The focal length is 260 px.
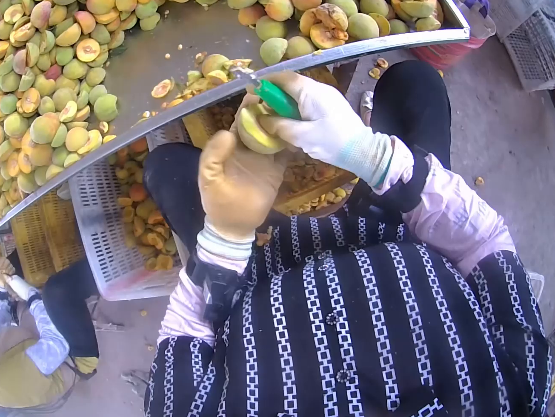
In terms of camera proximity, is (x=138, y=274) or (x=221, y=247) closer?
(x=221, y=247)

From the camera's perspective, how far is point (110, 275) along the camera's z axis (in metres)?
0.698

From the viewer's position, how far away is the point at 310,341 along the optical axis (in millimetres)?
204

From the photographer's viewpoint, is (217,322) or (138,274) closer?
(217,322)

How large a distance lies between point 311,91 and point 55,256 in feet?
3.340

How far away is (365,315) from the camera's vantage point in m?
0.207

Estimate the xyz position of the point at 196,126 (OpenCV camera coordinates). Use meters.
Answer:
(-0.189, -0.200, 0.586)

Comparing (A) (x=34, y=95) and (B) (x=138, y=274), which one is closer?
(A) (x=34, y=95)

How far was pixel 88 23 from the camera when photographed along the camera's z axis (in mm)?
350

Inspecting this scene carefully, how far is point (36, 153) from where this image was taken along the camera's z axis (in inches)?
15.21

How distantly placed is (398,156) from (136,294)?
722 millimetres

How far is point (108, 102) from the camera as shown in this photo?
0.430 metres

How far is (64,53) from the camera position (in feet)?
1.193

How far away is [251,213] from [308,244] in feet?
0.353

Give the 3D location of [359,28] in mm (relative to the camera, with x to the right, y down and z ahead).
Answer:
(150, -287, 338)

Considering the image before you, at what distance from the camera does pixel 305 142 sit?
23.6cm

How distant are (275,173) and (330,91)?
0.118 metres

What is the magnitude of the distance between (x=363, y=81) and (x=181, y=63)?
1.985 ft

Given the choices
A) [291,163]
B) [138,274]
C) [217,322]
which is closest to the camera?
[217,322]

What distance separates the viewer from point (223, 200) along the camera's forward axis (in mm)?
270

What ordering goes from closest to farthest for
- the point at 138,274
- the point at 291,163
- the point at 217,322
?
1. the point at 217,322
2. the point at 291,163
3. the point at 138,274

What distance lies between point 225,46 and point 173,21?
161mm

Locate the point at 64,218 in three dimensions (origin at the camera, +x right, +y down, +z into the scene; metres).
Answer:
(-0.850, 0.039, 0.796)
